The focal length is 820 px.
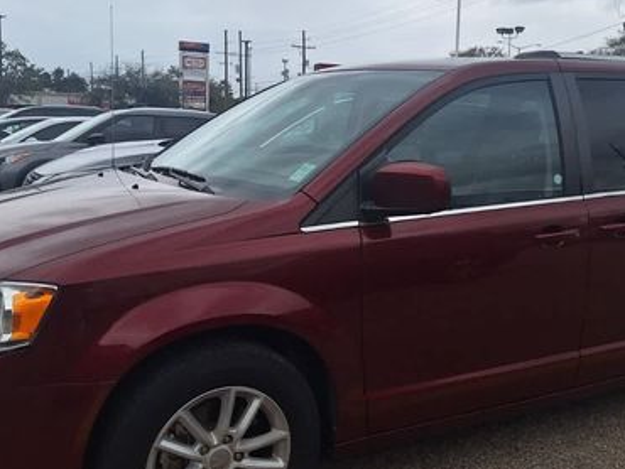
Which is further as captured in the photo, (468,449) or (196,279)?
(468,449)

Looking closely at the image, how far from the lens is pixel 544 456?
11.6ft

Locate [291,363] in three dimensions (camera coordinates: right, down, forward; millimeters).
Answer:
(-69, 434, 2810)

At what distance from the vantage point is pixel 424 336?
301 centimetres

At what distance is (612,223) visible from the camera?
3399 millimetres

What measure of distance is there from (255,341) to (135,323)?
43 cm

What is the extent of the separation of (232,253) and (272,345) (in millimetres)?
368

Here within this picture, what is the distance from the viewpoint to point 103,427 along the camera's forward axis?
257cm

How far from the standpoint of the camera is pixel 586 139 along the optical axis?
3.43 metres

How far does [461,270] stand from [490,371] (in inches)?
17.9

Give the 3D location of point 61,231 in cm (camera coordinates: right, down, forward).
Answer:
(-80, -1, 269)

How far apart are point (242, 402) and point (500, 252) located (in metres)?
1.12

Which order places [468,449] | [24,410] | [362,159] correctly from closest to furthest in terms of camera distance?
[24,410] → [362,159] → [468,449]

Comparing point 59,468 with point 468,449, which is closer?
point 59,468

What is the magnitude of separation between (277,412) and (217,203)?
74cm

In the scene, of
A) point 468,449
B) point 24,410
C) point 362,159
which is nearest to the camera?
point 24,410

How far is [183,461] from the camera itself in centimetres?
272

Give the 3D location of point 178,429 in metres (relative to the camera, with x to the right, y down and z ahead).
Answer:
(-0.42, 0.61, 2.66)

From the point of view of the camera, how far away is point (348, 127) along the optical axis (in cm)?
315

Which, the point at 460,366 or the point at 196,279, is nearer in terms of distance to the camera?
the point at 196,279

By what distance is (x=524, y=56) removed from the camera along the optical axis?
3.46 meters

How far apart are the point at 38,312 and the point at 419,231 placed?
1.30m

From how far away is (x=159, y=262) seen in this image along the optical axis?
2.54 m
